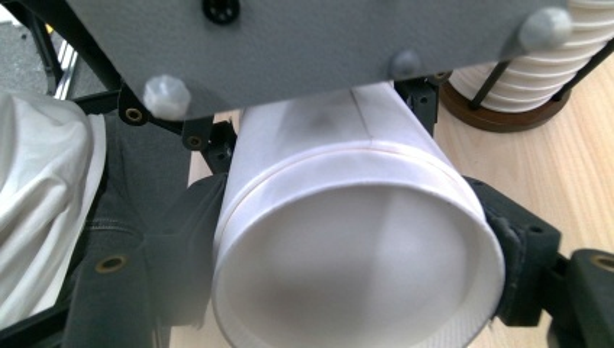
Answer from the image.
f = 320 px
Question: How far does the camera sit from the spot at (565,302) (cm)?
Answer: 6.4cm

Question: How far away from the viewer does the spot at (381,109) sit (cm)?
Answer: 7.2cm

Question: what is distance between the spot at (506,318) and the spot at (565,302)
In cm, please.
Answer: 1.3cm

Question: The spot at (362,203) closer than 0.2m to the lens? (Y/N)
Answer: Y

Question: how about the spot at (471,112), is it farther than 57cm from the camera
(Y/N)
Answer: N

